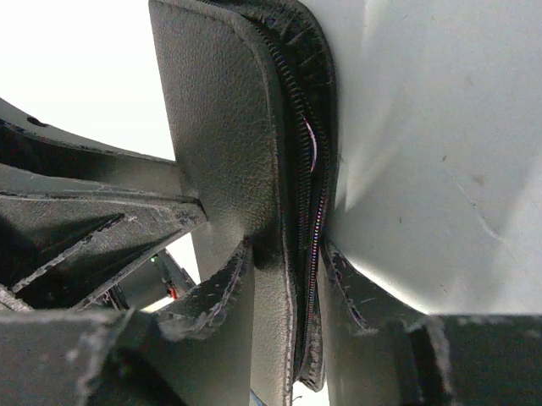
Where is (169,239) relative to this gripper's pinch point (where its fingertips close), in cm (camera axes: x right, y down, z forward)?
(-5.3, -0.1, 1.8)

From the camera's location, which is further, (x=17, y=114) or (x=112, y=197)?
(x=17, y=114)

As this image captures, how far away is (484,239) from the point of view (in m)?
0.088

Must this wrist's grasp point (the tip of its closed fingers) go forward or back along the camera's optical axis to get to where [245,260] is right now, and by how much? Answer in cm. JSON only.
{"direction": "back", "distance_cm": 3.3}

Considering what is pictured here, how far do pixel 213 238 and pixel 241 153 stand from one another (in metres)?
0.065

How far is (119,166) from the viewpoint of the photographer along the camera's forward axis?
18.5 centimetres

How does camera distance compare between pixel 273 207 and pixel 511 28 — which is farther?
pixel 273 207

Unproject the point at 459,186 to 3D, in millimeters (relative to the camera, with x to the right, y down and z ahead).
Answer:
(47, -4, 89)

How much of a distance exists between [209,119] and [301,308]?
83 millimetres

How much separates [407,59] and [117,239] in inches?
5.29

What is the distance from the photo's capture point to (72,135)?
0.602ft

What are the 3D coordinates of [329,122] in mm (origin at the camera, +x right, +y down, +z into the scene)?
(18, -25, 112)

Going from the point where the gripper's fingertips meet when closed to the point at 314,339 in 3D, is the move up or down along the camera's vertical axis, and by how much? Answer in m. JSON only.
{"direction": "down", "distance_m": 0.043}

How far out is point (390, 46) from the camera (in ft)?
0.296

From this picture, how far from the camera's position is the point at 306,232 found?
5.03 inches

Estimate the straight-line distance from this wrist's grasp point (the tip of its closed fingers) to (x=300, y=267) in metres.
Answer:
0.016

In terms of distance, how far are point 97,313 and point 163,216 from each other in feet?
0.424

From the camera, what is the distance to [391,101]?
97 mm

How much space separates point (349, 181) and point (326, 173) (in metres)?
0.010

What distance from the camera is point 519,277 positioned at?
3.31 inches

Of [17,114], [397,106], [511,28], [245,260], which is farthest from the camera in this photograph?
[17,114]

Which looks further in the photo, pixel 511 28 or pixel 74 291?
pixel 74 291

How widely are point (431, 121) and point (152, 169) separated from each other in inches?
5.61

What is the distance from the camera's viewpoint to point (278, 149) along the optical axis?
0.363 ft

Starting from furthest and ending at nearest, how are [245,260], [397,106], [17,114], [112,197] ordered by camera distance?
[17,114]
[112,197]
[245,260]
[397,106]

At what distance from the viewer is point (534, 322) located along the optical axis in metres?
0.033

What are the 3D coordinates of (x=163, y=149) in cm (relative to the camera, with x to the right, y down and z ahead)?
(-9.1, -4.6, 31.7)
